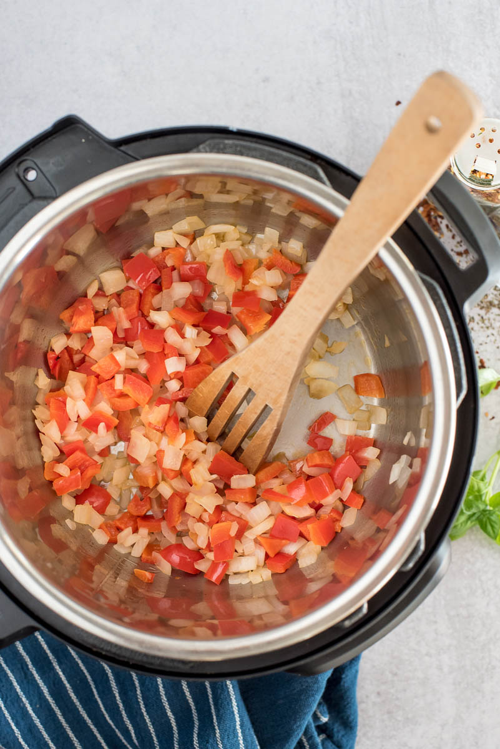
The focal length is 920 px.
[request] Less than 380 millimeters from the camera: is that where pixel x=257, y=354 is? Write 1 for yes and 0 for no.
[reply] 0
[request] Pixel x=465, y=162 closer than the wooden spoon at x=339, y=263? Write 1 for yes and 0 for no.
[reply] 0
[request] is the camera less than 300 millimeters away from pixel x=235, y=155
Write 1 for yes and 0 for no.
[reply] 0
[request] What's the distance from my viewpoint to pixel x=24, y=393 (mm)? Just the number.
[reply] 590
[request] How far is the wooden spoon at x=339, y=263 from pixel x=235, y=155 (mm)? Just the number.
[reply] 97
[request] need distance pixel x=257, y=354 to pixel x=465, y=162
Report lengths in mm. Just the number.
[reply] 233
